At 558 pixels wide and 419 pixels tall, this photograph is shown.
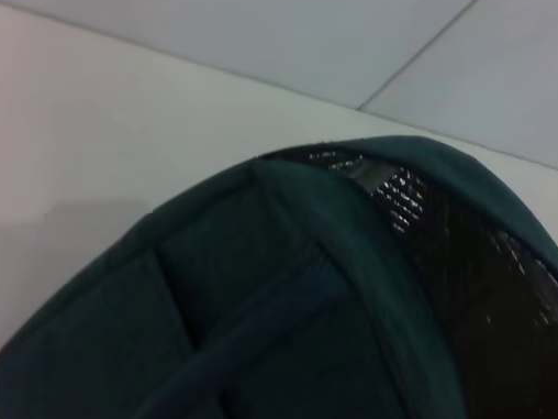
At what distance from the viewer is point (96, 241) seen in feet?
1.148

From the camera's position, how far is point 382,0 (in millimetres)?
447

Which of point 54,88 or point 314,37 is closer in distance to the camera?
point 54,88

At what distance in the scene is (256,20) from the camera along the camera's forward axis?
0.443 m

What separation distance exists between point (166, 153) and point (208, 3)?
0.099m

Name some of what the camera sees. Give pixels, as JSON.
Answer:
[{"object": "bag", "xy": [303, 351]}]

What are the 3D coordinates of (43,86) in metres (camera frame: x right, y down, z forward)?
(-0.133, -0.070, 0.381)

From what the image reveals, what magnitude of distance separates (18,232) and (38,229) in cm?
1.0

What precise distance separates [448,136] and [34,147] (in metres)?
0.389

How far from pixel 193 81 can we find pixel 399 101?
0.610ft

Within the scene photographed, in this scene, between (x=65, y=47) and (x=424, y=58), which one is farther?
(x=424, y=58)

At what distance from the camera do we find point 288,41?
18.32 inches

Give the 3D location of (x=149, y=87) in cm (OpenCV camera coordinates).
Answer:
(-8.3, -7.9, 43.2)

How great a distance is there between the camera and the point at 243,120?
0.468m

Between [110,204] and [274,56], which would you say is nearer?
[110,204]

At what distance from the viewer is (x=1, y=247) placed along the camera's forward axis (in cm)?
31.8

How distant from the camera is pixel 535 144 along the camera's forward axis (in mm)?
665

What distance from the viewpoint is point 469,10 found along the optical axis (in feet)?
1.548
